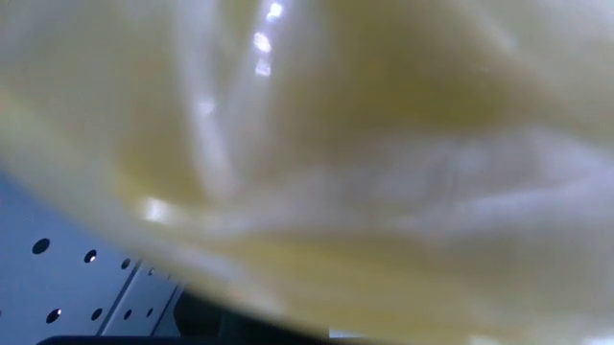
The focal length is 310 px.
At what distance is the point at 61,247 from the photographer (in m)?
0.12

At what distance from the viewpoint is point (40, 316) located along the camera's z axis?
0.12 m

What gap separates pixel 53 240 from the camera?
11.5 centimetres

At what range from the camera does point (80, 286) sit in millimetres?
131

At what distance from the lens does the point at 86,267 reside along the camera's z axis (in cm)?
13.2

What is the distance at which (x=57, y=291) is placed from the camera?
0.402 ft
